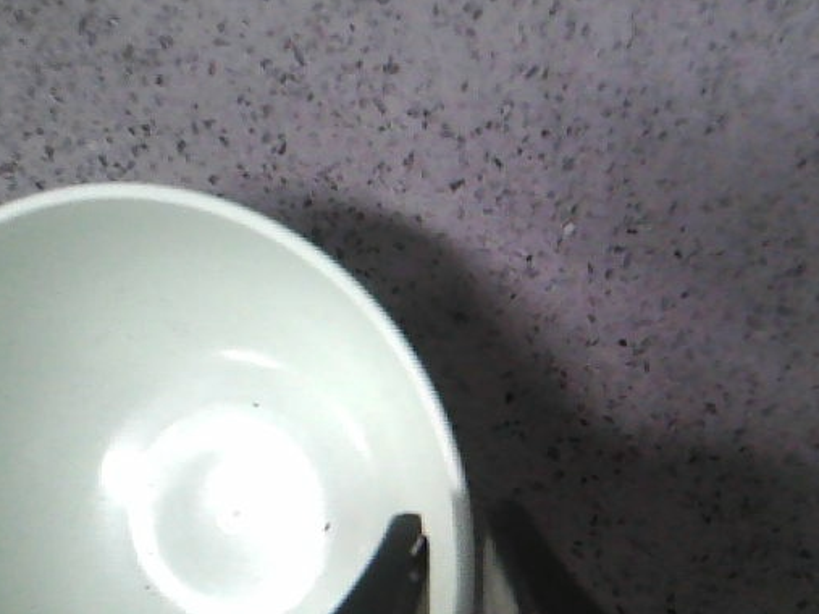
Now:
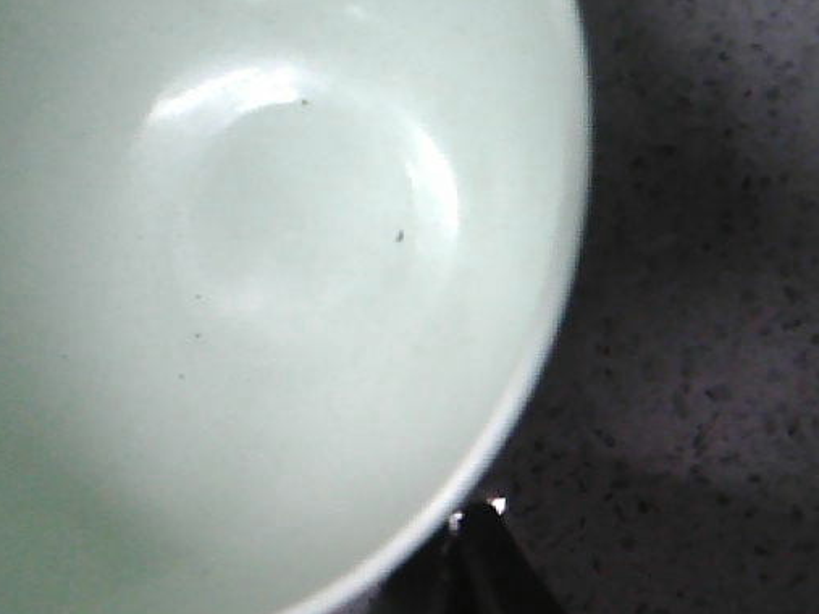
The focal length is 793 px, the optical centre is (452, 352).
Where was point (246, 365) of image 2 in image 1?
out of view
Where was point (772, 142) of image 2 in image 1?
[615, 495]
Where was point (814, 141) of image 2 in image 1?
[645, 499]
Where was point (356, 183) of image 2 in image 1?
[291, 482]
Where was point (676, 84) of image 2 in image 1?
[548, 437]
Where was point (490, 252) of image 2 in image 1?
hidden
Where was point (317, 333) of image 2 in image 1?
[249, 605]
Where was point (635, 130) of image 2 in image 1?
[516, 467]
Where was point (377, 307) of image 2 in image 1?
[301, 589]
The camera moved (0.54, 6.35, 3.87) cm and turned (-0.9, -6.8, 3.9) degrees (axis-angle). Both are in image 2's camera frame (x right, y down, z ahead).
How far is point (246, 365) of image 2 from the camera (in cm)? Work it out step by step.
Same point in image 1: out of view, so can't triangulate
Estimated depth: about 15.9 cm
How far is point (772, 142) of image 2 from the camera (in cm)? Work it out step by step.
Same point in image 1: (615, 495)
Lens distortion: small
Without the rotation = (615, 495) rotated by (0.9, 6.8, -3.9) degrees = (725, 472)
Parallax in y = 472 - 142 = 330 px
Pixels from centre = 472 - 352 = 120 px
Depth = (focal length * move down - pixels from centre * move ahead) / parallax = (793 * 6.35 - 120 * 3.87) / 330 = (5035.55 - 464.4) / 330 = 4571.15 / 330 = 13.9 cm
